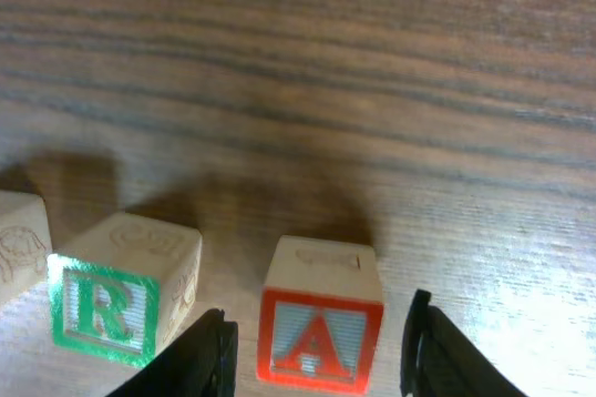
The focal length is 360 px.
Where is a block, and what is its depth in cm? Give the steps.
Pixel: (322, 299)
Opposite edges: (262, 308), (380, 323)
Apparent size = √((380 - 262)² + (323 - 308)²) = 119 px
Actual size ≈ 2.9 cm
Distance = focal length × actual size / apparent size = 360 × 2.9 / 119 = 8.8 cm
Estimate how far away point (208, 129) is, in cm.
10.8
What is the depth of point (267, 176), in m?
0.11
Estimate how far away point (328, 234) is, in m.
0.11
